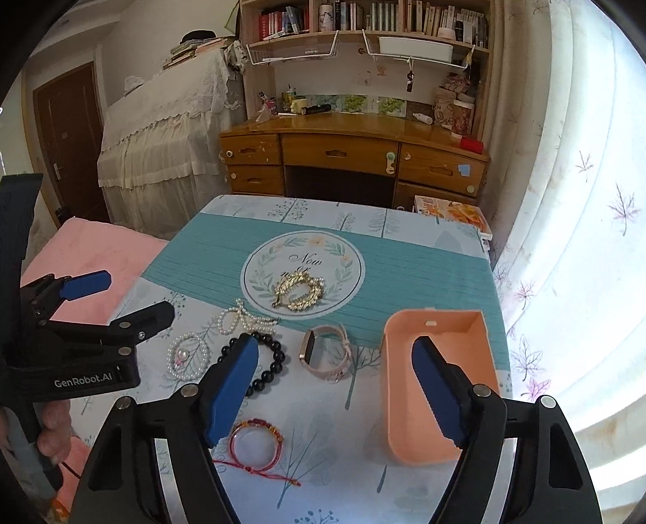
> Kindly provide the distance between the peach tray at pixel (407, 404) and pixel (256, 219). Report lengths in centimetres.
46.7 centimetres
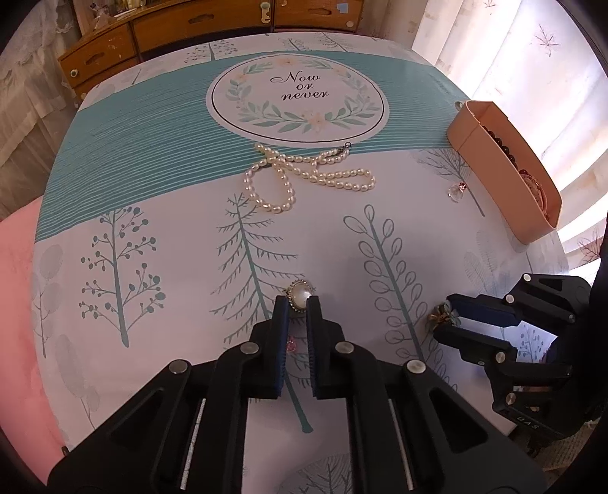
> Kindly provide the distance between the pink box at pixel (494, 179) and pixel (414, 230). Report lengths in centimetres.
13.4 centimetres
